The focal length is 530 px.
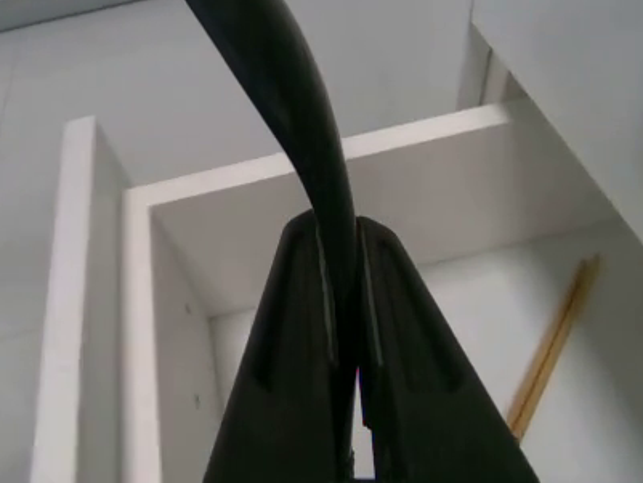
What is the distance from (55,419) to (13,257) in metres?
0.787

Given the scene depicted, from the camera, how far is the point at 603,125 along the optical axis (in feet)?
0.711

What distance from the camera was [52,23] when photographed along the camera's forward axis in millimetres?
1332

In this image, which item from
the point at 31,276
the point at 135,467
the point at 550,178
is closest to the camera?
the point at 135,467

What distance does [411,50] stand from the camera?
45.3 centimetres

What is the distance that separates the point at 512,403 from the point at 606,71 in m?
0.244

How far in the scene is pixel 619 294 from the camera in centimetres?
41.8

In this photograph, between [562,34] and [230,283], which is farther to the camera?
[230,283]

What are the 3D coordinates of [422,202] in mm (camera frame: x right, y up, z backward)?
(68, 26, -361)

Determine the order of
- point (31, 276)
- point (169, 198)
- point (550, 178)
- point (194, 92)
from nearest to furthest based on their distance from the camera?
1. point (169, 198)
2. point (550, 178)
3. point (31, 276)
4. point (194, 92)

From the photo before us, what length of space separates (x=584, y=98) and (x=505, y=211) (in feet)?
0.588

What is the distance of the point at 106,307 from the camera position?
0.844 feet

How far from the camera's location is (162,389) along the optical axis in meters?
0.258

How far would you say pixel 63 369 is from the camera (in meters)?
0.215

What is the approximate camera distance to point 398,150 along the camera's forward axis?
0.320 m

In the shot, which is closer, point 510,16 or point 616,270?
point 510,16

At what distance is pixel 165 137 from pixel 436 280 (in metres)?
0.769

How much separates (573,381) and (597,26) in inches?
10.36

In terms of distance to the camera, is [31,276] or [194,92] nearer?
[31,276]

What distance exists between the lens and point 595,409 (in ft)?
1.203

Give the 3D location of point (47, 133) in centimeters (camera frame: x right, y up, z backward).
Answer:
(-55.9, 21.9, -104.8)

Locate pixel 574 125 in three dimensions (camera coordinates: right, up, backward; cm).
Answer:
(11.2, 5.1, -23.8)

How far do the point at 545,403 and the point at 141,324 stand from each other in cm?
27.9
